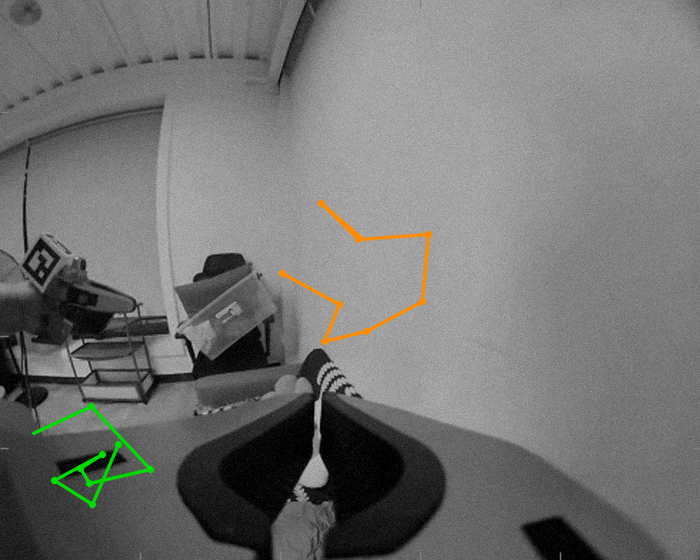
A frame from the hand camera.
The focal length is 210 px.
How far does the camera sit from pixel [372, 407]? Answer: 0.3 feet.
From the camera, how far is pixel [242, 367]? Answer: 4.2 feet.
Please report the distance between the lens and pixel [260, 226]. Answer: 5.7 feet.
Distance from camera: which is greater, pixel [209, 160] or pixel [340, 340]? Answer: Pixel [209, 160].
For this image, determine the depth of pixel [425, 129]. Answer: 1.5 feet.
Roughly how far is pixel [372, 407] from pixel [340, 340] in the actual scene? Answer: 2.9 feet.
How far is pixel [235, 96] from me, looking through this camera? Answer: 4.8 feet.
